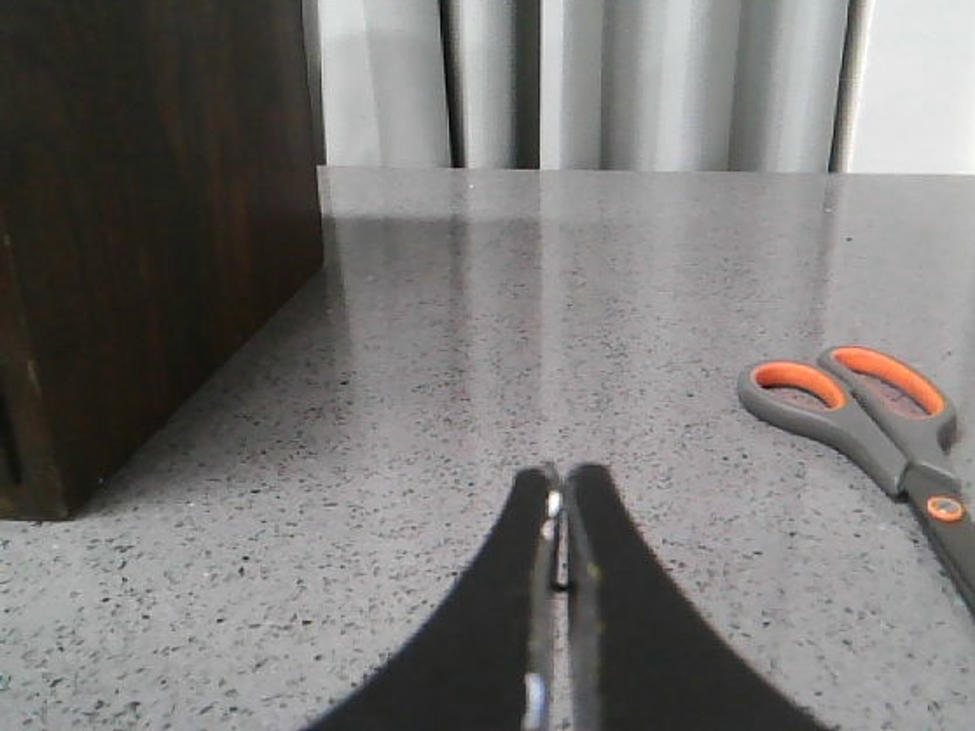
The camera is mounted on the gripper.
<question>Is the scissors at (895,446) positioned to the left or right of the gripper in this frame?
A: left
B: right</question>
<answer>B</answer>
<question>How much more forward travel do the fingers need to be level with the scissors at (895,446)?
A: 0.36 m
B: 0.17 m</question>
<answer>B</answer>
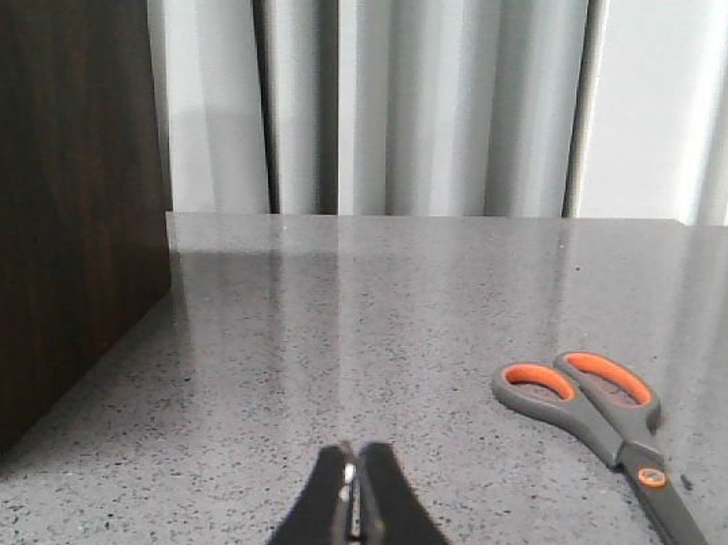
<question>Is the scissors at (616,429) positioned to the left or right of the gripper in this frame?
A: right
B: left</question>
<answer>A</answer>
<question>How much more forward travel do the fingers need to be level with the scissors at (616,429)?
A: 0.25 m
B: 0.37 m
C: 0.55 m
D: 0.17 m</question>
<answer>D</answer>
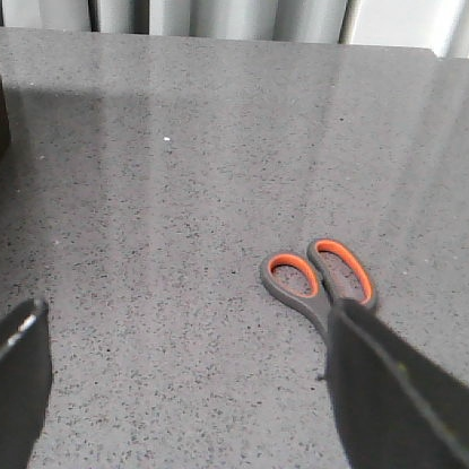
<question>Is the scissors positioned to the left or right of the gripper in this frame?
A: right
B: left</question>
<answer>A</answer>
<question>How much more forward travel do the fingers need to be level with the scissors?
A: 0.12 m
B: 0.06 m
C: 0.22 m</question>
<answer>C</answer>
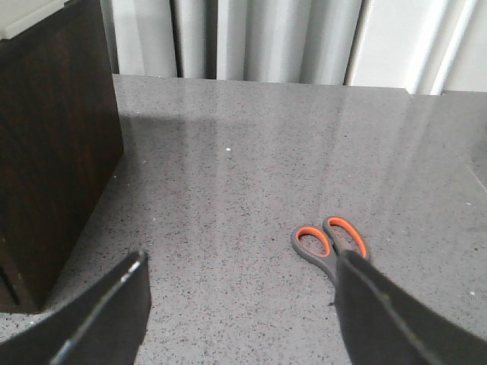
<question>Is the scissors positioned to the left or right of the gripper in this frame?
A: left
B: right</question>
<answer>B</answer>
<question>How much more forward travel do the fingers need to be level with the scissors?
A: 0.31 m
B: 0.22 m
C: 0.43 m</question>
<answer>B</answer>
